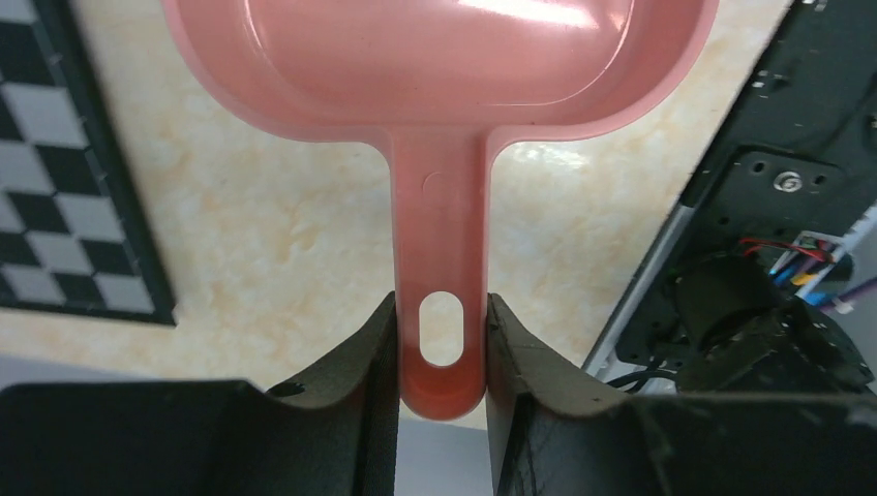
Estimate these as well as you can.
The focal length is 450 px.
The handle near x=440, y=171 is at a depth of 12 centimeters.
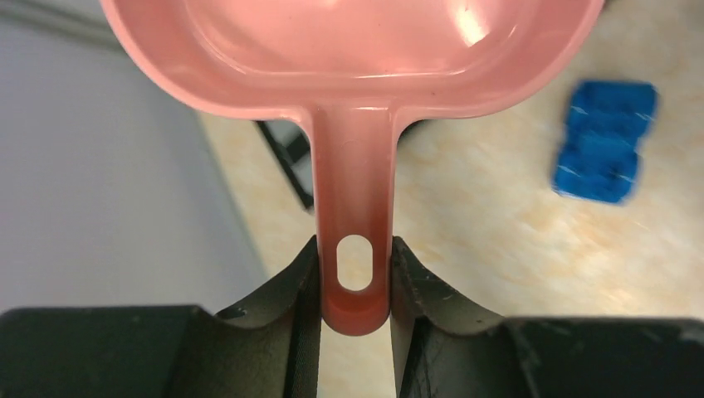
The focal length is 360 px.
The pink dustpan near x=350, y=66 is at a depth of 12 centimeters.
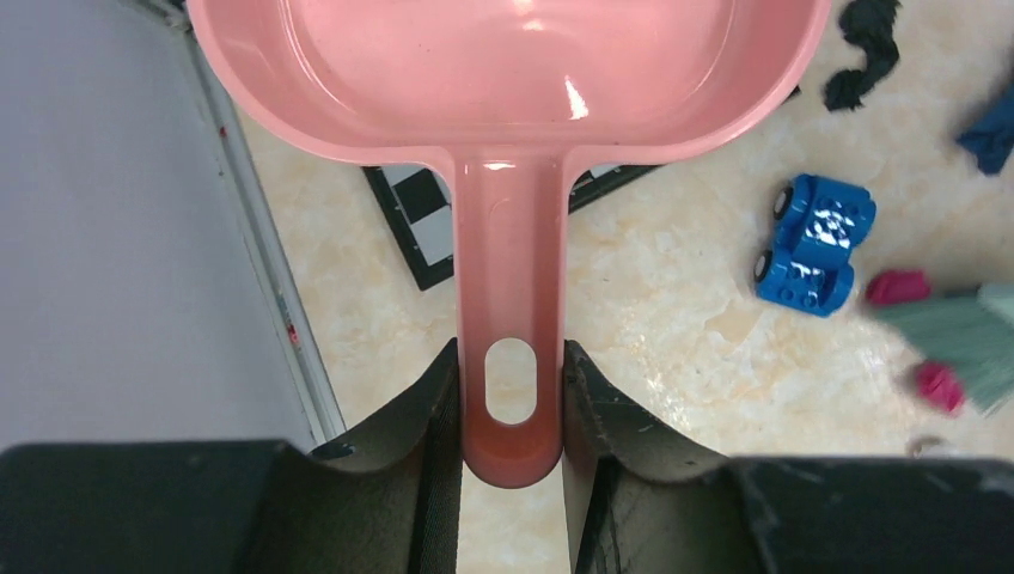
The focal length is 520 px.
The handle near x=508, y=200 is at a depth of 12 centimeters.
